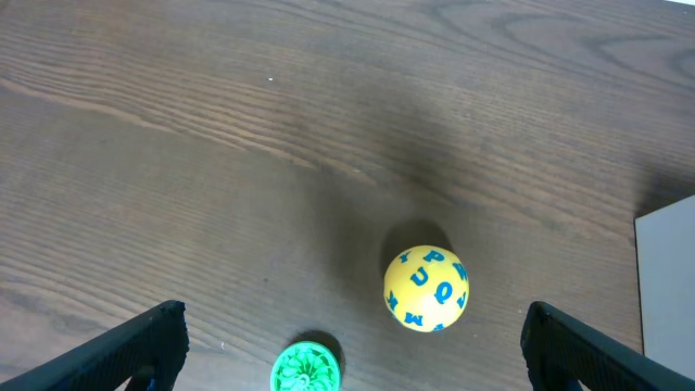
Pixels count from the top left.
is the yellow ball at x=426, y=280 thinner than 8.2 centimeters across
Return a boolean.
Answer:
True
